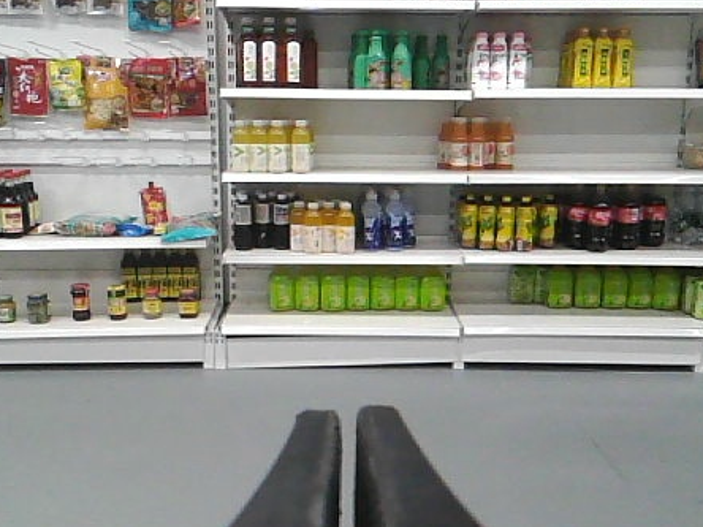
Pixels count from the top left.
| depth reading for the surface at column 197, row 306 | 9.5 feet |
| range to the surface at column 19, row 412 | 8.1 feet |
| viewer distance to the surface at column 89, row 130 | 9.7 feet |
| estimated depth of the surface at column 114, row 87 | 9.6 feet |
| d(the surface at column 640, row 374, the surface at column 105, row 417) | 6.0 feet |
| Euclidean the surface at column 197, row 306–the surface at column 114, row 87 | 2.8 feet |
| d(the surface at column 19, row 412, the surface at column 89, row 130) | 3.6 feet |
